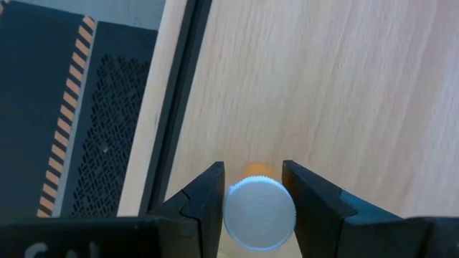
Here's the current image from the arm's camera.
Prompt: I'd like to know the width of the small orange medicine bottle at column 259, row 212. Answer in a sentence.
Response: The estimated width of the small orange medicine bottle at column 259, row 212 is 1.0 in.

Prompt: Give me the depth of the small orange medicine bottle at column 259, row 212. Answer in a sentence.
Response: The distance between the lens and the small orange medicine bottle at column 259, row 212 is 3.0 in.

